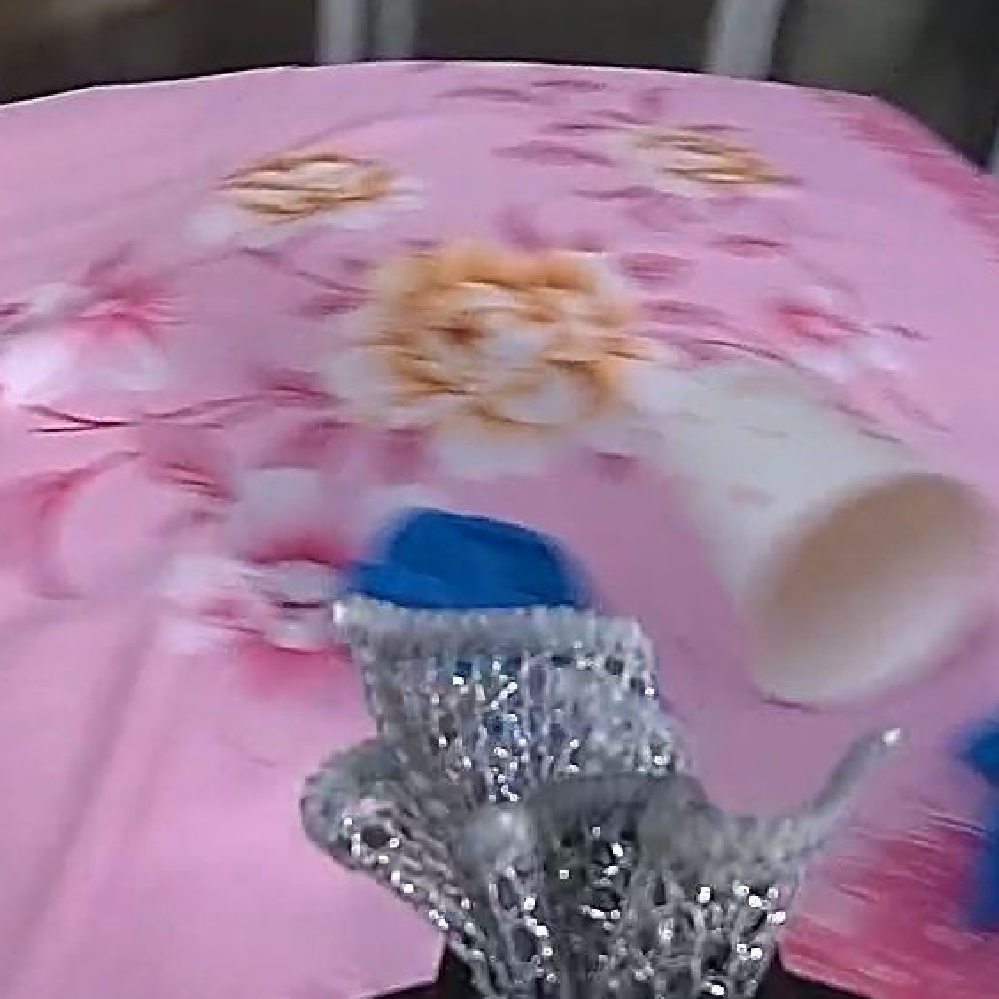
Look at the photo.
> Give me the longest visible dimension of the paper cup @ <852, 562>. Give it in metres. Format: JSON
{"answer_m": 0.093}
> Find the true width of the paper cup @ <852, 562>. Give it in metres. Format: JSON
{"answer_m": 0.056}
